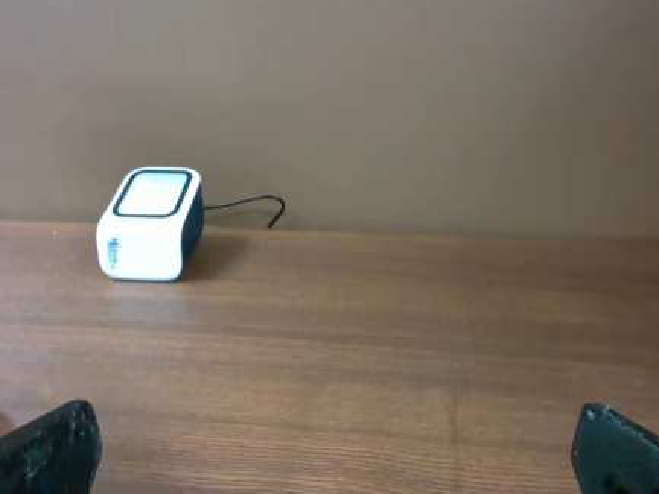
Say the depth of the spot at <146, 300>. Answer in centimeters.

48.3

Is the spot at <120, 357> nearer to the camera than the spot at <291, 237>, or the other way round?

spot at <120, 357>

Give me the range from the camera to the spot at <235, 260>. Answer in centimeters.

55.9

